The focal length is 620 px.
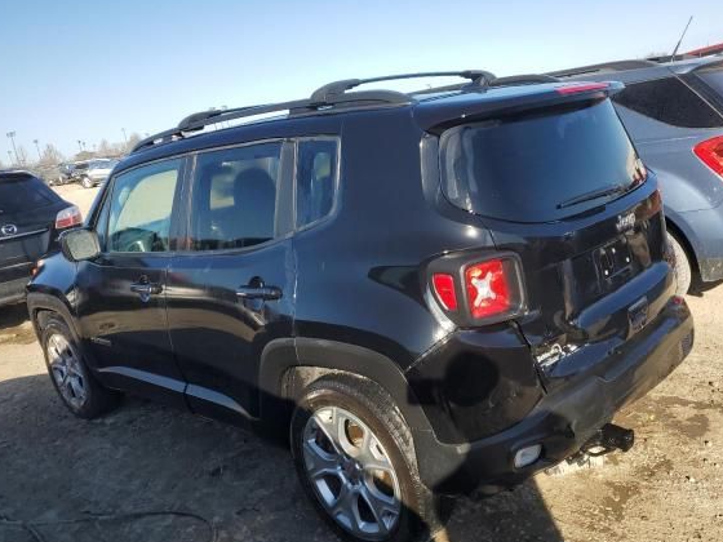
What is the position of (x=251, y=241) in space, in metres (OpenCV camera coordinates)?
(-0.51, -0.13, 2.84)

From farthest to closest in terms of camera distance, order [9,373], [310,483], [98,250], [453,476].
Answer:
1. [9,373]
2. [98,250]
3. [310,483]
4. [453,476]

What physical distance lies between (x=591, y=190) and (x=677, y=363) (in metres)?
0.93

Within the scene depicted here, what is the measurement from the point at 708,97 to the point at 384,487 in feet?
11.9

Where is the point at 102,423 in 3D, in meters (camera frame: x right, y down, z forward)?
(-1.82, 1.08, 4.39)

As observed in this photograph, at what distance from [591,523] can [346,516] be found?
1.06 meters

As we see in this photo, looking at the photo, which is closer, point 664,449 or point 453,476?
point 453,476

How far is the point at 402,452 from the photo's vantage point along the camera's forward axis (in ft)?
7.65

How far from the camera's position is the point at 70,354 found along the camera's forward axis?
4416 mm

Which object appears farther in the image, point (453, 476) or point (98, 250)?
point (98, 250)

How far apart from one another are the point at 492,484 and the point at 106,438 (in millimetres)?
2929

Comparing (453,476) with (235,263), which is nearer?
(453,476)

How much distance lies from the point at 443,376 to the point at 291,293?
77 cm

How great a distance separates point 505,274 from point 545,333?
271 mm

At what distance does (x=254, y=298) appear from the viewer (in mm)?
2738

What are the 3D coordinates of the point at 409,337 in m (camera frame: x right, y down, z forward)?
(0.17, 0.24, 2.21)

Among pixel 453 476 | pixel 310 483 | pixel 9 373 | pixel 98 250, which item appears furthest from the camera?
pixel 9 373

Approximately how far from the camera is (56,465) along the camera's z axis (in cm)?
390

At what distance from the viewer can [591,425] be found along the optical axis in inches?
89.6

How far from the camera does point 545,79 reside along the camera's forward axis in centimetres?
300

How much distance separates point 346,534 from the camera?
269 cm

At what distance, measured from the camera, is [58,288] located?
422 cm

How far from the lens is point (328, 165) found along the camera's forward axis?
8.45 feet
